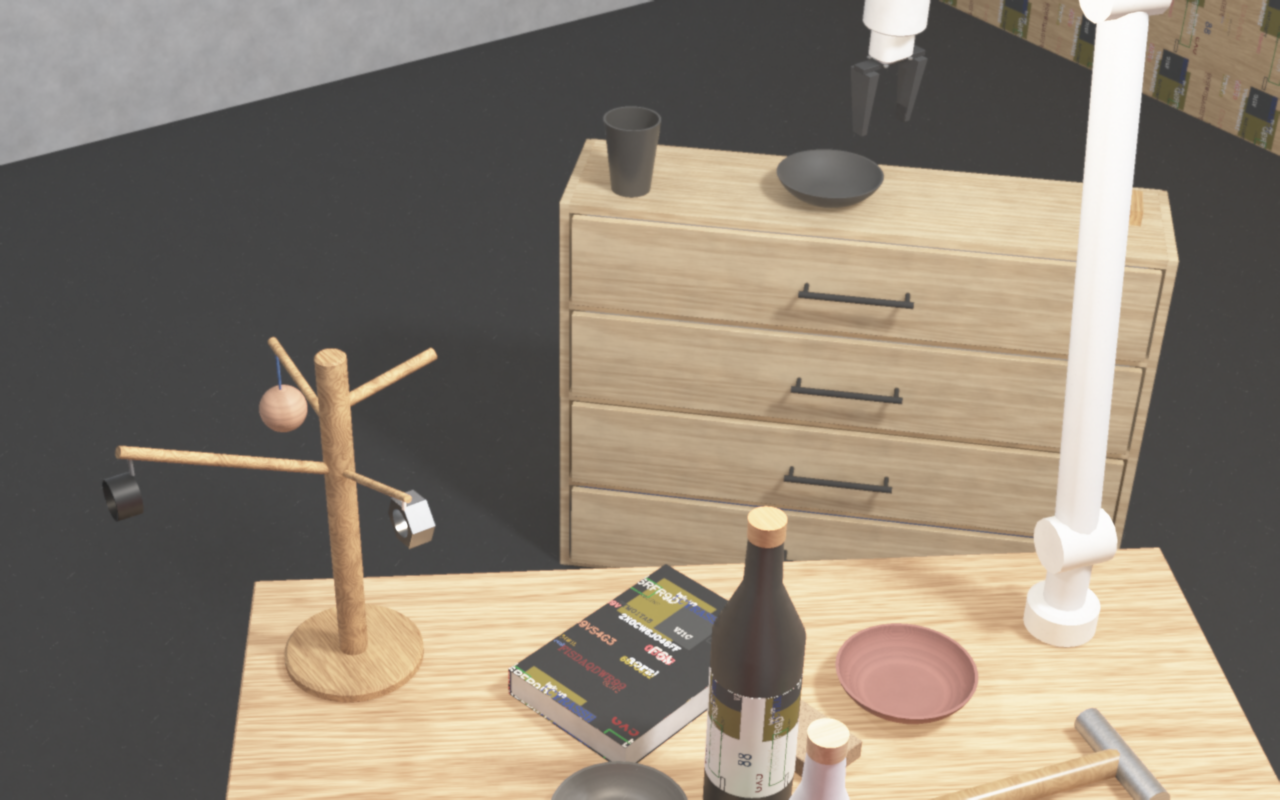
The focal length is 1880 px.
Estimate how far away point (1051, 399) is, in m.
2.797
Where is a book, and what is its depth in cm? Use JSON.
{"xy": [627, 668], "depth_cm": 169.9}
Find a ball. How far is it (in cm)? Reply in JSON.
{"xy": [283, 408], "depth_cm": 169.1}
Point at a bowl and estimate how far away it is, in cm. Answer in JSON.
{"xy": [906, 673], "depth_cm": 174.0}
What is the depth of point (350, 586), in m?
1.685
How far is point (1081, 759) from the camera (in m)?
1.621
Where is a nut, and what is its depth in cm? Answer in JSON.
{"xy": [411, 520], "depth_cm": 152.7}
